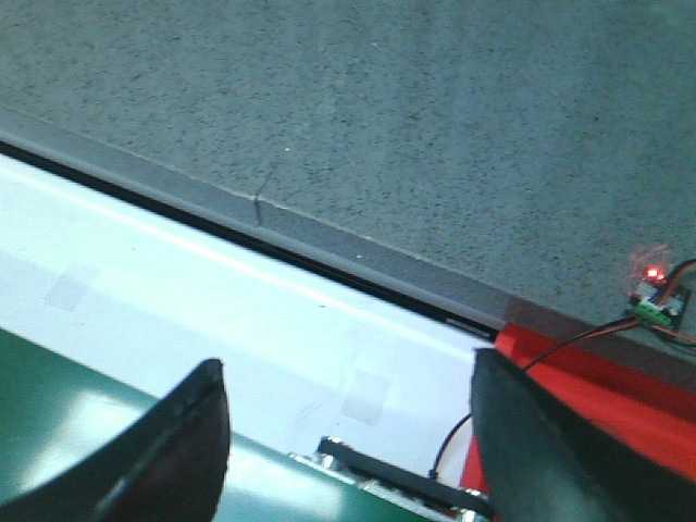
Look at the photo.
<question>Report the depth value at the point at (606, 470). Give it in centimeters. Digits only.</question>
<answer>6.9</answer>
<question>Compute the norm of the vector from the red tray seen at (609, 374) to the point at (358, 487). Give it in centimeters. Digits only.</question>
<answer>22.5</answer>
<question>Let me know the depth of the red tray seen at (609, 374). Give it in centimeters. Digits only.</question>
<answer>42.1</answer>
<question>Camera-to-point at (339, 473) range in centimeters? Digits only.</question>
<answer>35.4</answer>
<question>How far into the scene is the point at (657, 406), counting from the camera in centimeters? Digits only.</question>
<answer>42.6</answer>
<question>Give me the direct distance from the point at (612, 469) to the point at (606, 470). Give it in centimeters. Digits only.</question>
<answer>0.1</answer>
